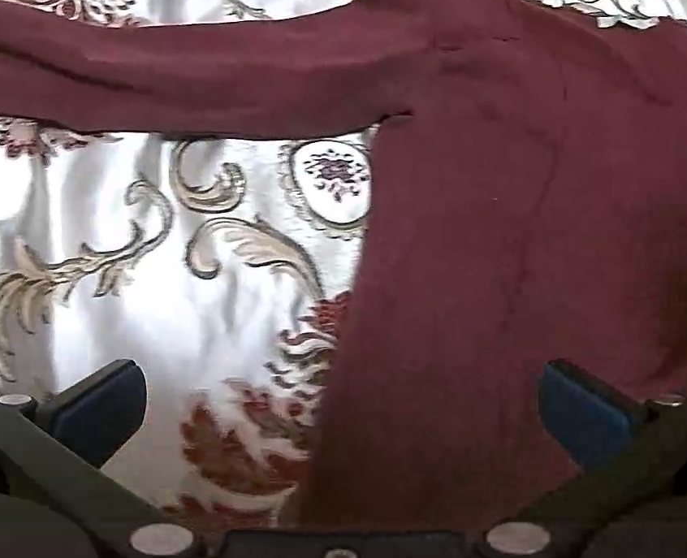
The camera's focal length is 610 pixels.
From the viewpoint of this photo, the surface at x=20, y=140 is 288 millimeters away.
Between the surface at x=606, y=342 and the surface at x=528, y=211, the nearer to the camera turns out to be the surface at x=606, y=342.
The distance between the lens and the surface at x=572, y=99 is 385 millimeters.
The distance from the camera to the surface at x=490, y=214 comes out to 332 millimeters.
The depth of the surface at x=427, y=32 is 393 millimeters.
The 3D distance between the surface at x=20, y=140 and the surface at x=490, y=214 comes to 263 millimeters.
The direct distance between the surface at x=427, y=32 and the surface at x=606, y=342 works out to 242 millimeters.
